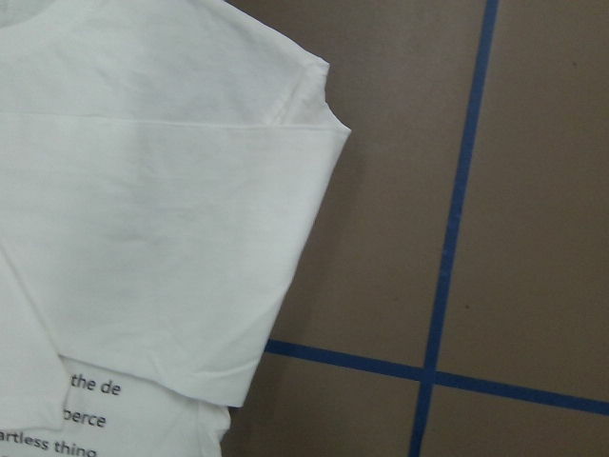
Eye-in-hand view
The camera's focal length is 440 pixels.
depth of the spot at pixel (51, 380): 31.3 cm
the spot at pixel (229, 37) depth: 34.2 cm
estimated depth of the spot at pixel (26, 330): 31.5 cm
